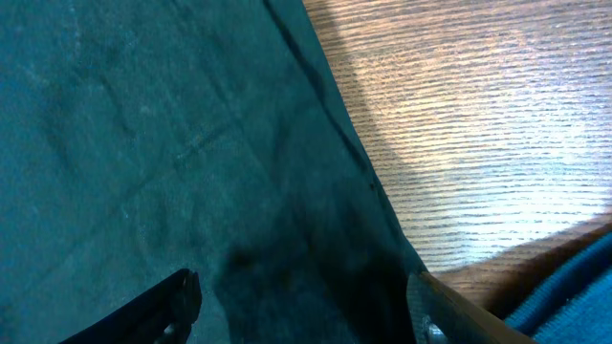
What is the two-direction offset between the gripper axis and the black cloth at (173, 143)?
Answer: 0.055 m to the left, then 0.027 m up.
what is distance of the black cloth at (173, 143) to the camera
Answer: 0.132 m.
